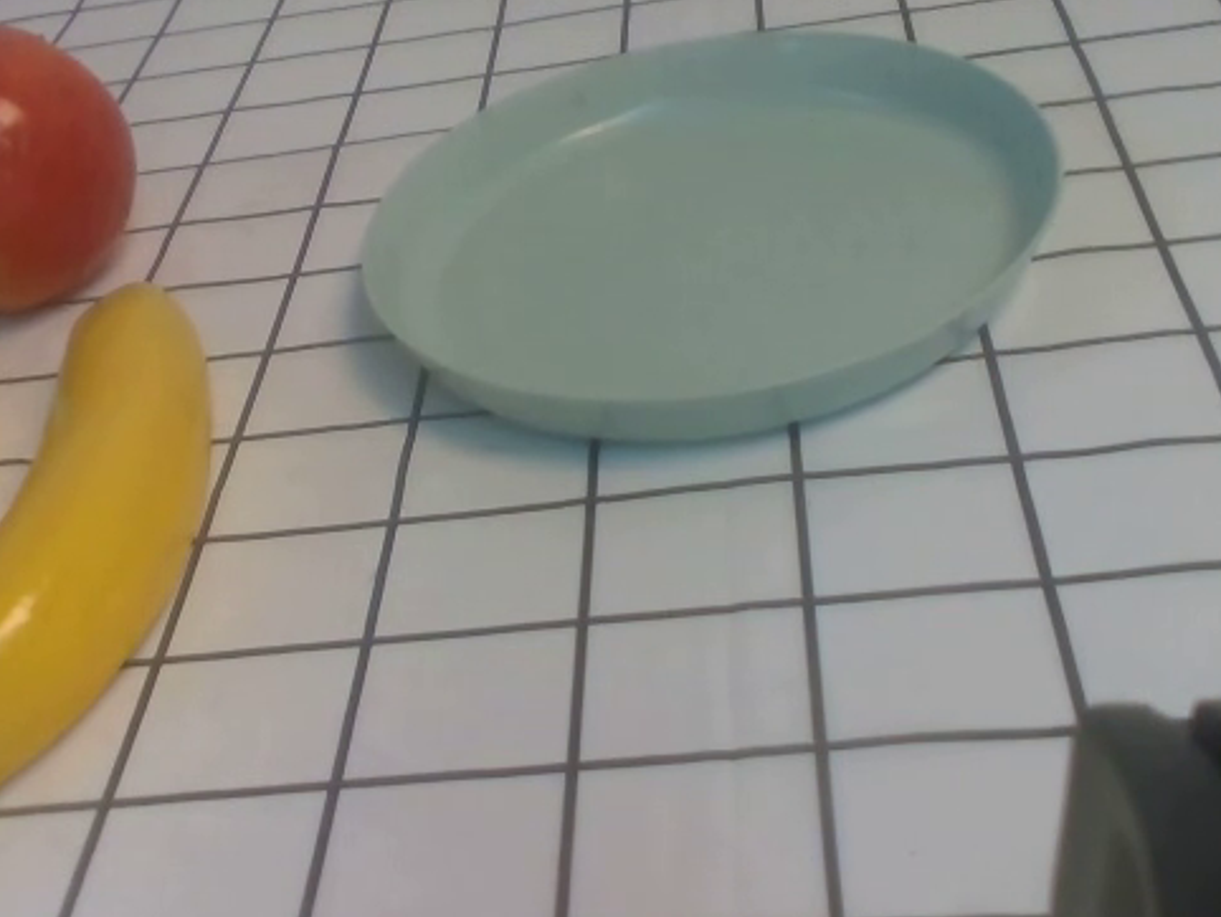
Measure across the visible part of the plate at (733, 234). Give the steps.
Actual span ≈ 20.6 cm
Opposite edges: (373, 306), (1059, 169)
Span in the image = √((1059 − 373)² + (306 − 169)²) = 700 px
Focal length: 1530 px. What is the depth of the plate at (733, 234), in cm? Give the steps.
Distance from the camera = focal length × actual span ÷ span in the image = 1530 × 20.6 ÷ 700 = 45.0 cm
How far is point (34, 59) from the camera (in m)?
0.504
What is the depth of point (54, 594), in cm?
35.2
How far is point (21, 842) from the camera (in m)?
0.341
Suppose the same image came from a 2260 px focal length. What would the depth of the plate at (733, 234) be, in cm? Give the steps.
Distance from the camera = focal length × actual span ÷ span in the image = 2260 × 20.6 ÷ 700 = 66.5 cm
